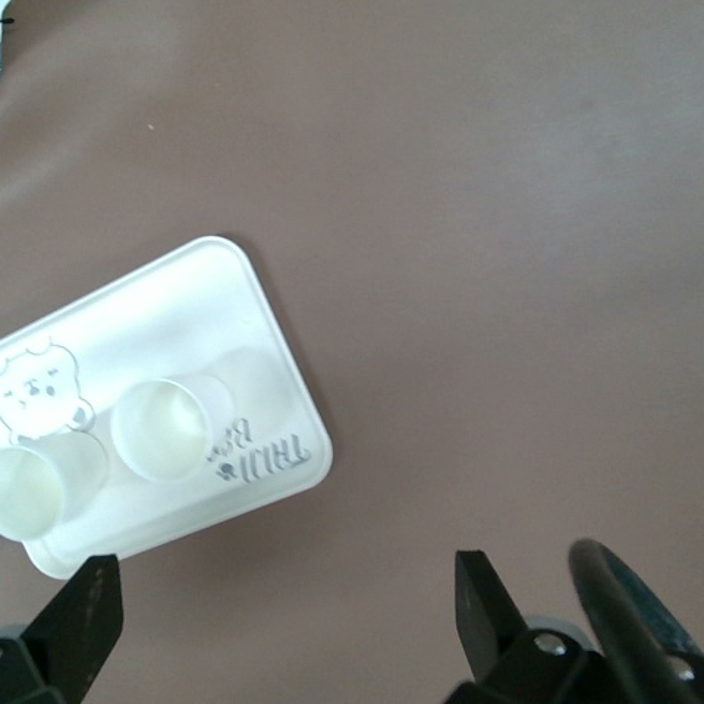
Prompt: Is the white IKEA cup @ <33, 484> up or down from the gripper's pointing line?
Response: down

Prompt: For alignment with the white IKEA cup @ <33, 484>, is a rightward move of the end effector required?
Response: no

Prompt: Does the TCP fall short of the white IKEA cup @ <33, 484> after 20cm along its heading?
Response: yes

